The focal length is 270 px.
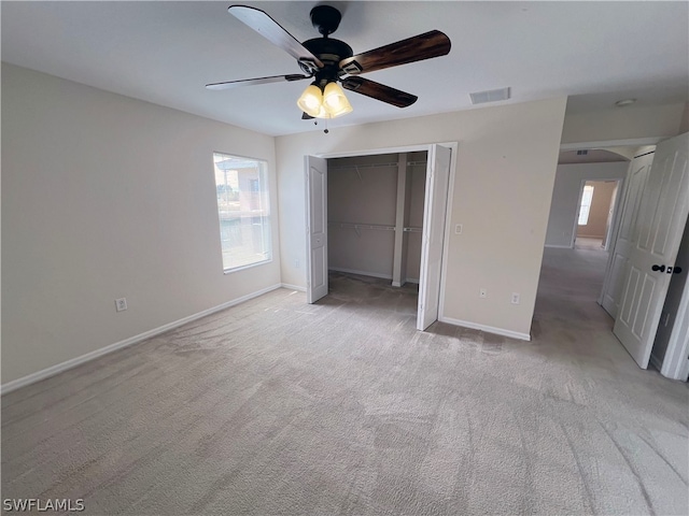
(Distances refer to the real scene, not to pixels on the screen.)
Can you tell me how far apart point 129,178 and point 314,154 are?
2.24 m

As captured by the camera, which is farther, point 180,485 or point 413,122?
point 413,122

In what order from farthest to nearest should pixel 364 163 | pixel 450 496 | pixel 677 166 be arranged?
pixel 364 163 > pixel 677 166 > pixel 450 496

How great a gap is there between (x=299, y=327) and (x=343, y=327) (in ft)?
1.70

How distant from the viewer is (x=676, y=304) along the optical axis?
239cm

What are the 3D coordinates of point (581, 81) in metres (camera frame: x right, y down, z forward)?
(1.86, -1.39, 2.15)

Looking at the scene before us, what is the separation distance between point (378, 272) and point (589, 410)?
3642mm

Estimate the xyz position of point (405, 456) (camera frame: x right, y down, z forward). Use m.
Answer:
(0.36, 1.18, 1.62)

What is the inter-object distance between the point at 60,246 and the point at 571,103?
477 cm

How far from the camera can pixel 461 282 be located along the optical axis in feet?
10.6

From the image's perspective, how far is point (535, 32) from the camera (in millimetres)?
1556

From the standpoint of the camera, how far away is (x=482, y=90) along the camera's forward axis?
2.40 m

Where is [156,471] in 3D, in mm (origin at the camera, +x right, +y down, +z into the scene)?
(-1043, 1187, 1524)

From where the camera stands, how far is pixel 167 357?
259 centimetres

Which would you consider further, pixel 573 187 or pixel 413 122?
pixel 573 187

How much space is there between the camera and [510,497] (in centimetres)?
140

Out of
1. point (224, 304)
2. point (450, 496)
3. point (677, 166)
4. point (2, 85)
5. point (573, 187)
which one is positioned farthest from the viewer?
point (573, 187)

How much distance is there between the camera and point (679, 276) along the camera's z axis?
7.98 ft

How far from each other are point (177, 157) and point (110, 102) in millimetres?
677

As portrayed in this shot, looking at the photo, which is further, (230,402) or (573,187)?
(573,187)

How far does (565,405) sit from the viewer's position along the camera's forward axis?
2.02 m

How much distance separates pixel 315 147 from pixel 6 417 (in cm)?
390

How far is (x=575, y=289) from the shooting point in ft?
15.4
